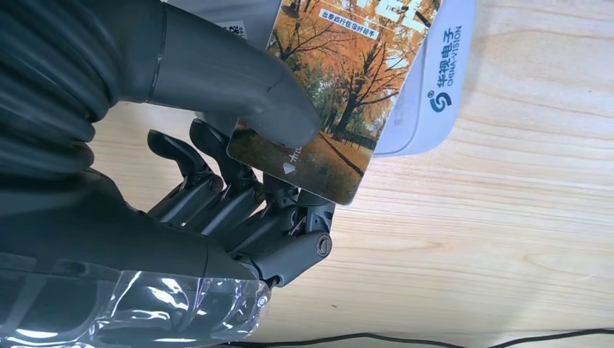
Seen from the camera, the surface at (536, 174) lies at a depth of 0.187 metres.
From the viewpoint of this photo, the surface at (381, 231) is 0.231 metres away.
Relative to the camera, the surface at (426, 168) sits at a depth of 0.189 metres.
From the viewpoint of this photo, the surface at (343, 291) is 0.290 metres away.
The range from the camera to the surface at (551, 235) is 0.222 metres.
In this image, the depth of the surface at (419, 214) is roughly 0.216 metres.
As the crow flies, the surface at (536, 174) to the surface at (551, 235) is 0.067 metres.
